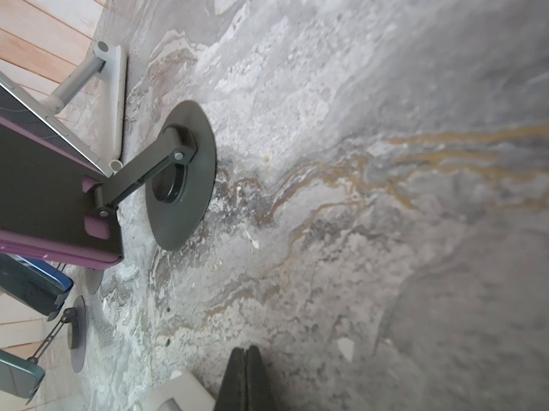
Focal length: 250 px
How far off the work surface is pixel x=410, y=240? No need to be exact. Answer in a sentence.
Its height is 0 millimetres.
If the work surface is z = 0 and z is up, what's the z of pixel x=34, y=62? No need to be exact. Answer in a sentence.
It's 61 millimetres up.
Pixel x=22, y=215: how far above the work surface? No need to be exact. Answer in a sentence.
Its height is 70 millimetres.
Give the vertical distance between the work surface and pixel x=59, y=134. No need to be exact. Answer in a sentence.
Its height is 50 millimetres.
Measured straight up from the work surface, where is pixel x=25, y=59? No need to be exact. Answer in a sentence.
Its height is 72 millimetres.
